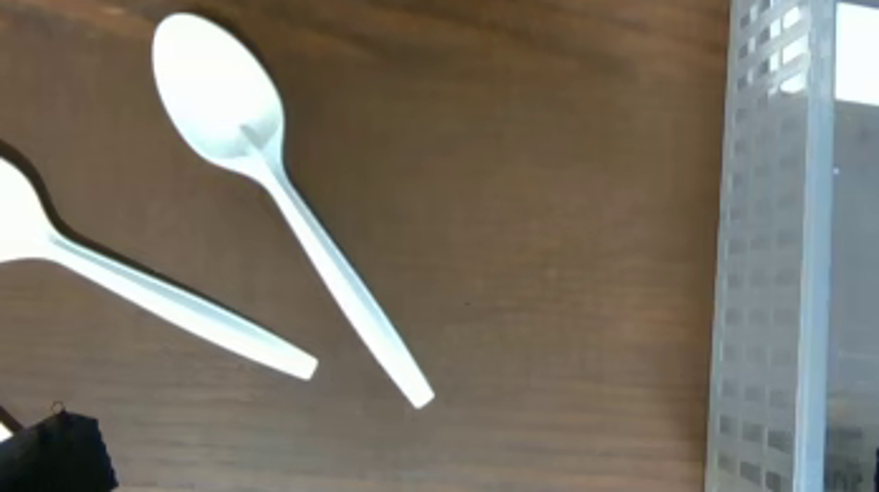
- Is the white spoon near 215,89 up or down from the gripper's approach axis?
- To aim directly at the white spoon near 215,89, the end effector must shift, in its own frame, down.
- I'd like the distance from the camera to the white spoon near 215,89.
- I'd say 30.5 centimetres.
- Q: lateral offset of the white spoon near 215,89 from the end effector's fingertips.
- 10.0 centimetres left to line up with the white spoon near 215,89.
